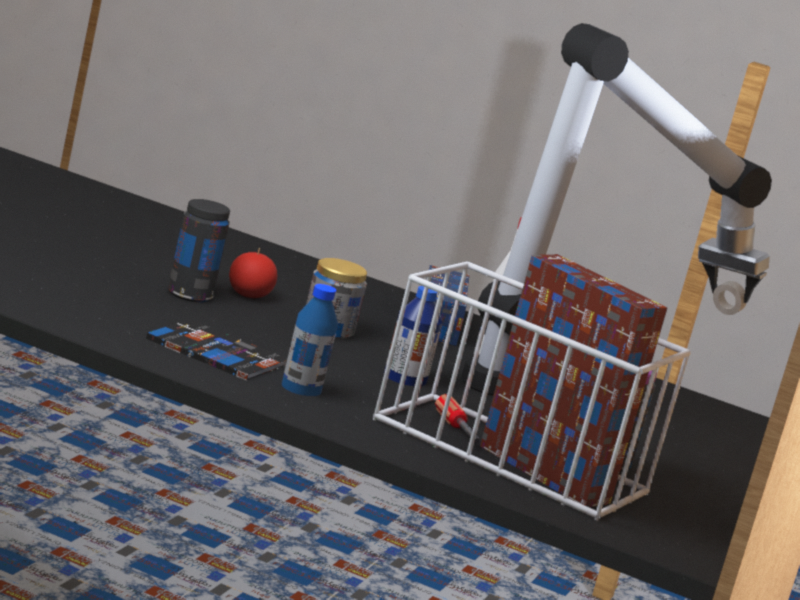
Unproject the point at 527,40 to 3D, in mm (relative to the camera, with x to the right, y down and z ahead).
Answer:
(372, -758, 5929)

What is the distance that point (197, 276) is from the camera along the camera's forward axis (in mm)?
3104

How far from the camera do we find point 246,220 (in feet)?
20.369

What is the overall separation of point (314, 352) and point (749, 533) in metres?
0.672

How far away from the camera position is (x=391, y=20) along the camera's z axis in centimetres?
598.1

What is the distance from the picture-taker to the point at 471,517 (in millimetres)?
5075

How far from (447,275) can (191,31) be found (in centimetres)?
340.2

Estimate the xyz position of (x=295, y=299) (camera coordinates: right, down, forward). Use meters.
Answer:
(-0.168, -0.001, 3.260)

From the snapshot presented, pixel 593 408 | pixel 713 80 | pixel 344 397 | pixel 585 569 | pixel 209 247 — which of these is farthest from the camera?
pixel 713 80

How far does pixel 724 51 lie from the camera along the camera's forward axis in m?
5.842

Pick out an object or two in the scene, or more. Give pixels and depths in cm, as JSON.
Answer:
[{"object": "bottle", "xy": [312, 344], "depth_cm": 282.1}]

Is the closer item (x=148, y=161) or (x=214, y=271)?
(x=214, y=271)

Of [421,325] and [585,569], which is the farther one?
[585,569]

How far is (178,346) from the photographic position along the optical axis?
2887mm

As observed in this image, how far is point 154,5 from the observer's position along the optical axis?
608.9 centimetres

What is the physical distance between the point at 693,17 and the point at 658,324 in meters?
3.333

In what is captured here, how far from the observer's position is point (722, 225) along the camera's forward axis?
127.03 inches

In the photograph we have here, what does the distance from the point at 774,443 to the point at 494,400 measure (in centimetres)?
46.1
